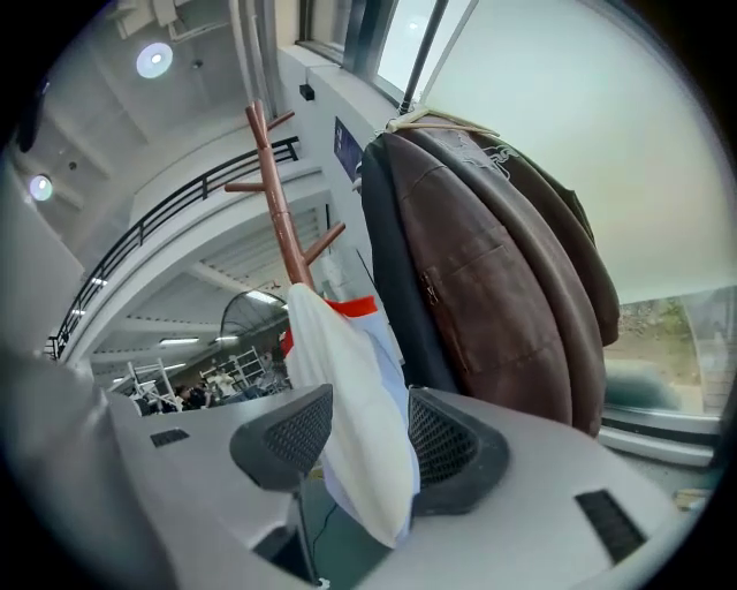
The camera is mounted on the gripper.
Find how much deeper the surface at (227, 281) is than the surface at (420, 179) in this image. Along the optical axis, the surface at (227, 281) lies beyond the surface at (420, 179) by 2.29 metres.
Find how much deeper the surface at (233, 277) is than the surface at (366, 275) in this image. Along the optical axis, the surface at (233, 277) lies beyond the surface at (366, 275) by 1.02 metres.
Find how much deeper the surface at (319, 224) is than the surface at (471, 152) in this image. Along the optical axis, the surface at (319, 224) lies beyond the surface at (471, 152) by 2.31 metres.
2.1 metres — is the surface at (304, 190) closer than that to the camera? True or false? True
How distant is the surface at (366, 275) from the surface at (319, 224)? Measured in 3D, the distance from the surface at (319, 224) to the surface at (366, 275) is 1.51 metres.
